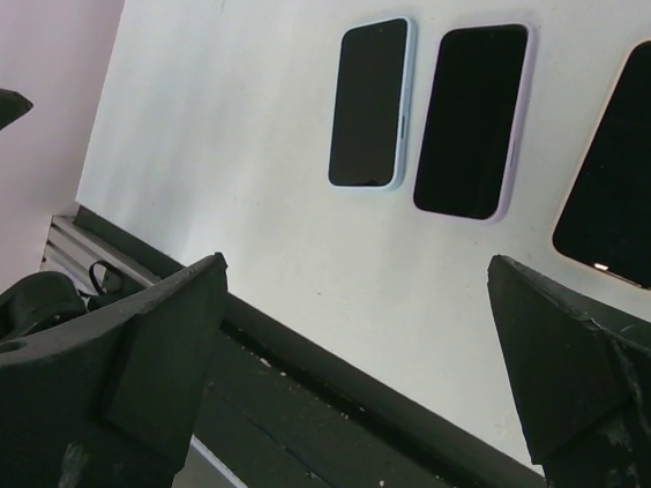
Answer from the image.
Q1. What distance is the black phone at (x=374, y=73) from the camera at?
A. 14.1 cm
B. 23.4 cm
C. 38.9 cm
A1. C. 38.9 cm

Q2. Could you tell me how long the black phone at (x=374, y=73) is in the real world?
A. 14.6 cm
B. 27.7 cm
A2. A. 14.6 cm

